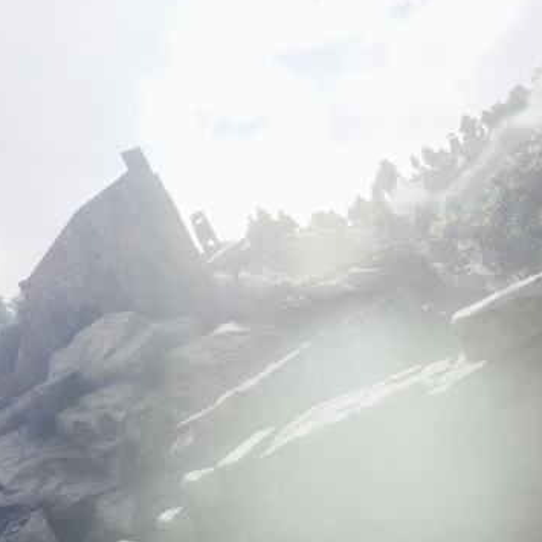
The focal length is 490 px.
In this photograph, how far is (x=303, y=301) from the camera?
29.3 metres

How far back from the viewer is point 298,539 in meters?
5.10

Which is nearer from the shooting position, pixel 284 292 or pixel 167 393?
pixel 167 393

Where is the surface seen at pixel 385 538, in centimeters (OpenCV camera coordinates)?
(113, 264, 455)

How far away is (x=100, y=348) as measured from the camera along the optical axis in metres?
27.1

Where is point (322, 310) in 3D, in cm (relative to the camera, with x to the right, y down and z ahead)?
(337, 258, 3025)

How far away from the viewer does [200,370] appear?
79.7 ft

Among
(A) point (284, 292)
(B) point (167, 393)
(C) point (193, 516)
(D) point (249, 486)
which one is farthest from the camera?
(A) point (284, 292)

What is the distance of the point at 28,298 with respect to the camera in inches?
1292

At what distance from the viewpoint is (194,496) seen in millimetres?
5665

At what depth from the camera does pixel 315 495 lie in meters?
4.90

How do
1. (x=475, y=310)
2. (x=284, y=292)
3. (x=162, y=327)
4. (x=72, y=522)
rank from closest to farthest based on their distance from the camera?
1. (x=475, y=310)
2. (x=72, y=522)
3. (x=162, y=327)
4. (x=284, y=292)

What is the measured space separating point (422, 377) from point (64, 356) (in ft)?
92.4

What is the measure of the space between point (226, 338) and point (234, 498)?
70.6ft

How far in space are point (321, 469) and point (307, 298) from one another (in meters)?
26.9

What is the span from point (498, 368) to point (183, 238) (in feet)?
101

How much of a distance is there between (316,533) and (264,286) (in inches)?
2010

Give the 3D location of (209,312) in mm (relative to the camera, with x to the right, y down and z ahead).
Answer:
(-3788, 2831, 32636)

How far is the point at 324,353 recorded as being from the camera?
580 inches

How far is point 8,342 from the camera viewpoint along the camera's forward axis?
37289 mm

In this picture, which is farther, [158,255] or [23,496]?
[158,255]

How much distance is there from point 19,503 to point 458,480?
891 inches

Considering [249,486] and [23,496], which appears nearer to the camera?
[249,486]
